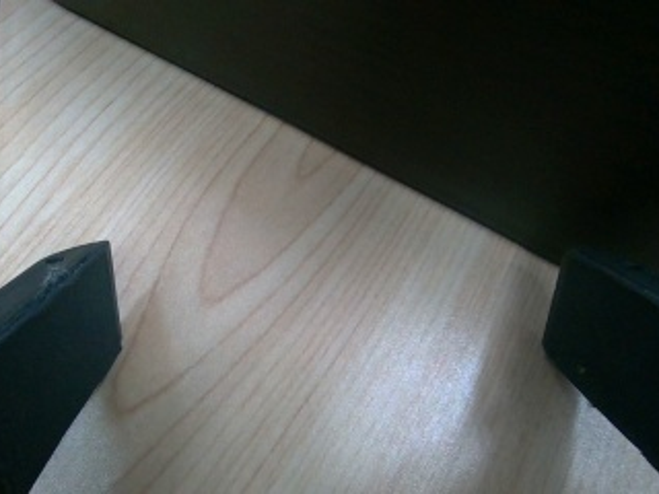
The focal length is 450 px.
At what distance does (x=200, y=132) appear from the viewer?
116 mm

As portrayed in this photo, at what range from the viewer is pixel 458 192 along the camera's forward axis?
10.5 cm

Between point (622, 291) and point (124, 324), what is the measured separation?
3.64 inches

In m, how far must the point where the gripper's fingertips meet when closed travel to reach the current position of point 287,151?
0.034

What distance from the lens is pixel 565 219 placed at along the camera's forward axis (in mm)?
94

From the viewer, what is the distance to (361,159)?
0.114 metres

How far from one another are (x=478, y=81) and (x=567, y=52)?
0.015 metres

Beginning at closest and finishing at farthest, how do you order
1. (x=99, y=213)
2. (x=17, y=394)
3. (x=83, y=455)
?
1. (x=17, y=394)
2. (x=83, y=455)
3. (x=99, y=213)

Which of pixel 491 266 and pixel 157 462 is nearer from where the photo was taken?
pixel 157 462

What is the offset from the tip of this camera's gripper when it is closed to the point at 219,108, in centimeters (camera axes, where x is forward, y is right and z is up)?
(0.7, -3.0, 4.6)

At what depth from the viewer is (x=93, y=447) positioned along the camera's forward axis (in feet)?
0.271

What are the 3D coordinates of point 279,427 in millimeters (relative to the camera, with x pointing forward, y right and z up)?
(88, -10, -36)

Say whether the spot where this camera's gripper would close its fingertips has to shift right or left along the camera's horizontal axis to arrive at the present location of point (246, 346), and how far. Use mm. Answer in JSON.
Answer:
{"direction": "left", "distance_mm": 17}

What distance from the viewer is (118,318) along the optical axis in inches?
3.34

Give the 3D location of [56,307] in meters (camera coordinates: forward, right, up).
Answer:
(0.064, -0.041, -0.009)

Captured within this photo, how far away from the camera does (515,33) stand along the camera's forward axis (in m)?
0.071

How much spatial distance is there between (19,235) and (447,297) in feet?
0.331

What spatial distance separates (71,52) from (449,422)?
14.1 cm

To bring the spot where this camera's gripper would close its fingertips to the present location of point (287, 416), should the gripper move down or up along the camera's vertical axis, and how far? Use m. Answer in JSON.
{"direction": "down", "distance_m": 0.026}

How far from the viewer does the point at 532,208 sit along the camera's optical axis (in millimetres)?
97

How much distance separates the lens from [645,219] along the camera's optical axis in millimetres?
84

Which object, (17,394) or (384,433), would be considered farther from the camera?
(384,433)

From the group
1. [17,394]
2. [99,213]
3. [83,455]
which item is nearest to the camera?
[17,394]

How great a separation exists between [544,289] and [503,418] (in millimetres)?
31

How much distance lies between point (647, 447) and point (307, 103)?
0.092 meters

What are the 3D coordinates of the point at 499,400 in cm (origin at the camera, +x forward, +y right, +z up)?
(9.4, 3.4, -3.1)
